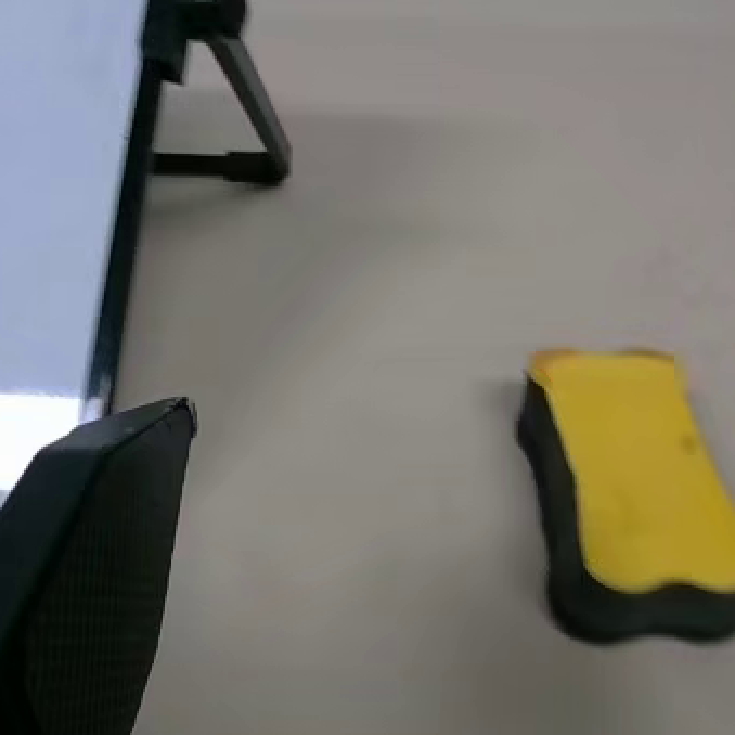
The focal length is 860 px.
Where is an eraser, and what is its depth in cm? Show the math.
Pixel: (638, 482)
Endpoints: (540, 513), (720, 478)
Span in pixels = sqrt((720 - 540)^2 + (513 - 478)^2) = 183 px
Physical span ≈ 4.0 cm
Distance from the camera = focal length * physical span / span in pixels = 860 * 4.0 / 183 = 18.8 cm
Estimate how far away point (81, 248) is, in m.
0.19
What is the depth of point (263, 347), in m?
0.23
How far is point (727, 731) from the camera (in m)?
0.15
